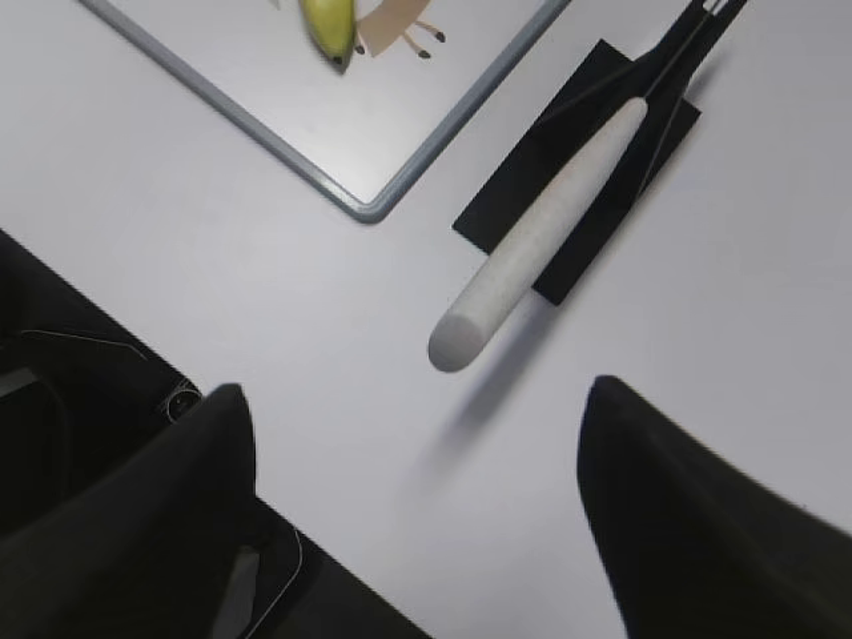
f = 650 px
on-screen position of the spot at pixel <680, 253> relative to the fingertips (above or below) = above
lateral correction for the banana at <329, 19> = 2 in left
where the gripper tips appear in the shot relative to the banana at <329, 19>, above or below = below
